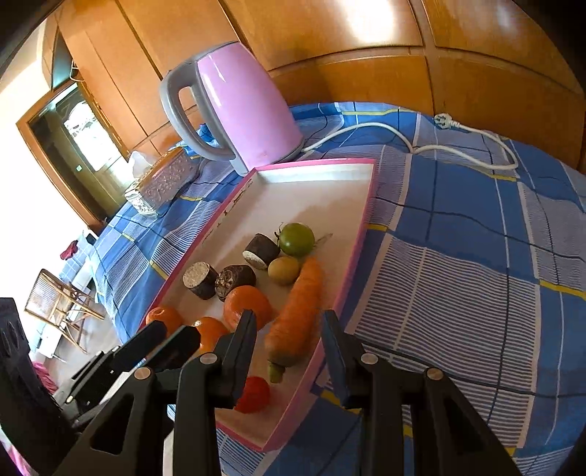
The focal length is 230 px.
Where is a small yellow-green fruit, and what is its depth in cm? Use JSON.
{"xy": [284, 270], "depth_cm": 19.5}
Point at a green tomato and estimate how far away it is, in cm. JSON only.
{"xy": [297, 239], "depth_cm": 20.5}
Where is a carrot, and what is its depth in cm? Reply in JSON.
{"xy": [299, 315], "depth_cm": 15.3}
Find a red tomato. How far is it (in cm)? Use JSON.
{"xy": [253, 394], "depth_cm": 13.1}
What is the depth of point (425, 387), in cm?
5.8
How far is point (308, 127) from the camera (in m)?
0.43
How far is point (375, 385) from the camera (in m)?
0.06
